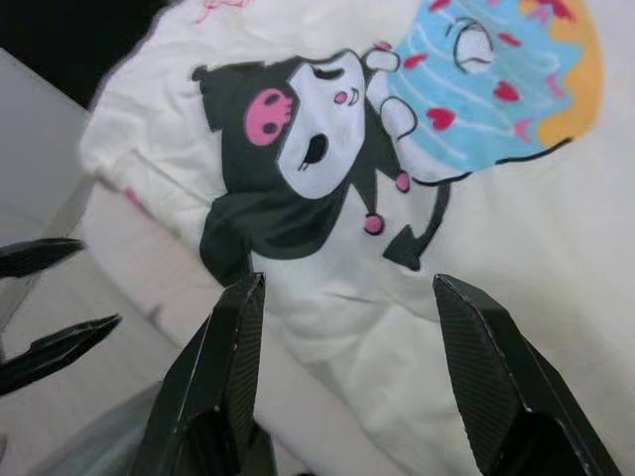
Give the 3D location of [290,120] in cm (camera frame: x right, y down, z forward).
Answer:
(-1.8, -7.2, 25.1)

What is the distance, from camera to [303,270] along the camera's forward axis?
0.721ft

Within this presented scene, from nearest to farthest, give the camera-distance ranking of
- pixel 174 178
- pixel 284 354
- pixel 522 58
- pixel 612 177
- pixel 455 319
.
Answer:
pixel 455 319, pixel 612 177, pixel 522 58, pixel 284 354, pixel 174 178

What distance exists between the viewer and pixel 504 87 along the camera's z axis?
188mm

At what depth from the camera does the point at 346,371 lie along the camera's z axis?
0.188 metres

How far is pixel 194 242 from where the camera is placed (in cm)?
29.8

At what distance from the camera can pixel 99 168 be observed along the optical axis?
15.18 inches

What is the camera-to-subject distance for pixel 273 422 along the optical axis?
23.8 cm

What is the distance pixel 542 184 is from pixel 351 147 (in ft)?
0.312

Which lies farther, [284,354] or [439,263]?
[284,354]

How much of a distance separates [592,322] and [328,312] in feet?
0.355

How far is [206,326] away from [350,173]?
14.8 cm

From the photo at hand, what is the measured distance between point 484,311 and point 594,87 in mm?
142

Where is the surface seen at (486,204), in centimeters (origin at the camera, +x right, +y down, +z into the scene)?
(6.9, -1.3, 16.7)

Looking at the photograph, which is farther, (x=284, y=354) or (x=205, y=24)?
(x=205, y=24)

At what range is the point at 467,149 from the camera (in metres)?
0.182

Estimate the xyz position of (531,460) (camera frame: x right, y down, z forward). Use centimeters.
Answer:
(3.7, 3.9, 7.1)

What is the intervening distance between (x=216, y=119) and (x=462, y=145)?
178mm

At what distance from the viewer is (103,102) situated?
1.298 ft

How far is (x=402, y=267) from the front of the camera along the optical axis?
0.189 meters

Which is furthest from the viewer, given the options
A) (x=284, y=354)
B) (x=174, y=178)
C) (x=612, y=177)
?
(x=174, y=178)

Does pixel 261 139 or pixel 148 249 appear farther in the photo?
pixel 148 249

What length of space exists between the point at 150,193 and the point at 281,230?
0.502 feet
